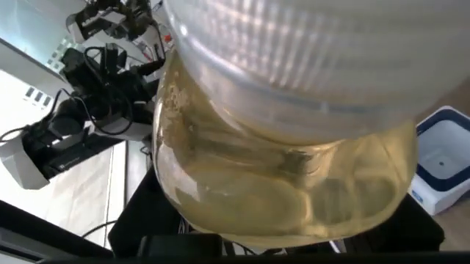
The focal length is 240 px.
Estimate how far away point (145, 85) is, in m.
0.579
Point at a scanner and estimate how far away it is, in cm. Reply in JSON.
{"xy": [440, 157], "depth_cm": 30.6}
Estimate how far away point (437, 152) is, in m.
0.311
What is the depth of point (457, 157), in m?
0.295
